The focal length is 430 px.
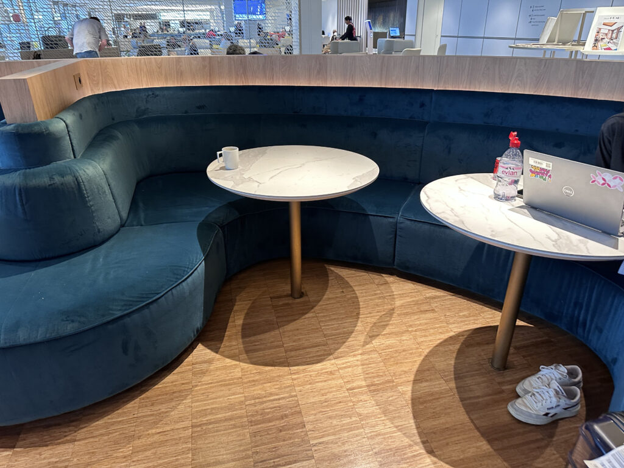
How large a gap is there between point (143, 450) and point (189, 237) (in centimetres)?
89

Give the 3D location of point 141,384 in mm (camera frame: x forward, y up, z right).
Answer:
(1774, -625, -706)

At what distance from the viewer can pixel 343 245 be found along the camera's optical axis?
2.60 m

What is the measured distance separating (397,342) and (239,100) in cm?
188

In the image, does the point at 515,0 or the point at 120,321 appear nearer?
the point at 120,321

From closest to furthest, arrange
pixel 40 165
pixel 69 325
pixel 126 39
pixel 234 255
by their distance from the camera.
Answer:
pixel 69 325 → pixel 40 165 → pixel 234 255 → pixel 126 39

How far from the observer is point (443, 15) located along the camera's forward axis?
25.9 feet

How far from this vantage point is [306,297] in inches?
92.9

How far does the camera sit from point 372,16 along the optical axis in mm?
13516

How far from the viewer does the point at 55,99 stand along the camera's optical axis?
82.6 inches

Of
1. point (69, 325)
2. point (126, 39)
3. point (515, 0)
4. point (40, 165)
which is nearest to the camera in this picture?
point (69, 325)

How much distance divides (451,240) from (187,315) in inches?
54.3

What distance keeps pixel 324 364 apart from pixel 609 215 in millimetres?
1208

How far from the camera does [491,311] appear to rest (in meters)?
2.23

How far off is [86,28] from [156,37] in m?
0.72

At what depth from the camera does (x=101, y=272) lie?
1.68m

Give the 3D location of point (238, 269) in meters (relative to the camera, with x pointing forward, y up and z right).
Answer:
(2.54, -0.21, -0.44)

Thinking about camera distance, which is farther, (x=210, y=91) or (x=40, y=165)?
(x=210, y=91)

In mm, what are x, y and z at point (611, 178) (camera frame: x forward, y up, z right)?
(1242, 160, 869)

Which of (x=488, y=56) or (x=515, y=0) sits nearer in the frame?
(x=488, y=56)

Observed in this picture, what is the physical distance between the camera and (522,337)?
2.04 metres

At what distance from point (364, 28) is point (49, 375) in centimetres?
1368

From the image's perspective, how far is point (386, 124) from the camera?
2.71 m
